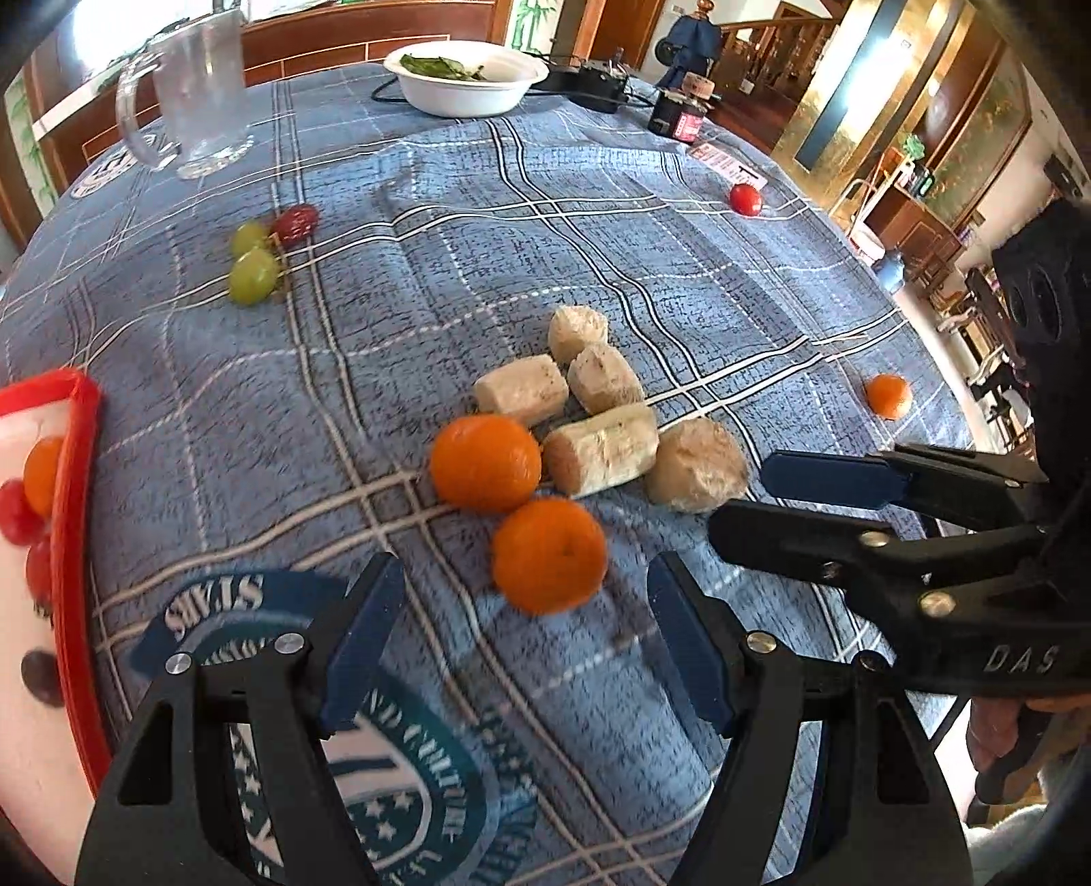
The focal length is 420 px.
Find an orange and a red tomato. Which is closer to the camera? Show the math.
Orange: pixel (551, 546), depth ~ 11.7 cm
Red tomato: pixel (744, 198), depth ~ 28.8 cm
Compare the depths: 11.7 < 28.8
Closer to the camera: orange
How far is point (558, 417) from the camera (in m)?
0.163
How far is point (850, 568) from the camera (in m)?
0.071
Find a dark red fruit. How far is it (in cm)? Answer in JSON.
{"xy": [297, 219], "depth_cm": 18.0}
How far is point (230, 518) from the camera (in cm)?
12.6
